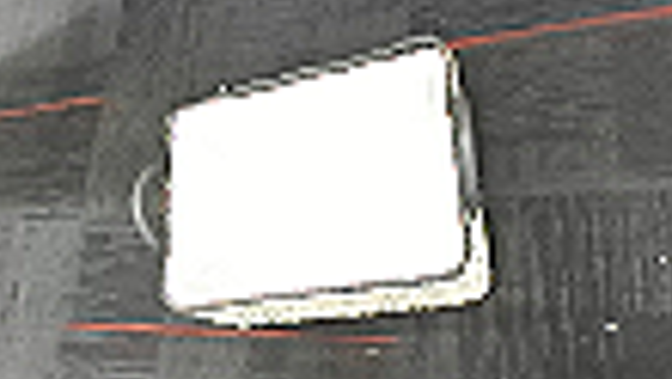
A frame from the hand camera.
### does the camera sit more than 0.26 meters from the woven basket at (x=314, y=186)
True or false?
true

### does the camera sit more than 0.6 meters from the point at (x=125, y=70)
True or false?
true

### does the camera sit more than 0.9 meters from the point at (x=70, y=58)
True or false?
true

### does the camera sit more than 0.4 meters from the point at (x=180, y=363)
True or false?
true

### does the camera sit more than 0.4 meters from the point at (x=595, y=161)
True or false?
true

